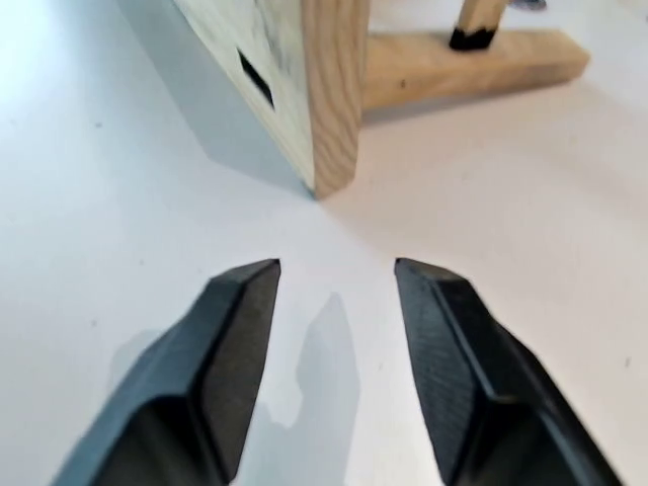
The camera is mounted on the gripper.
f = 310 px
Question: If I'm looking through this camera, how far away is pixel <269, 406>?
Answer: roughly 11.3 cm

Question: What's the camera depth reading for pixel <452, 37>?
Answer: roughly 19.4 cm

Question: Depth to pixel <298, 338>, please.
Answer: roughly 12.6 cm

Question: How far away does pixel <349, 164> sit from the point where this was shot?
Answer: roughly 15.8 cm

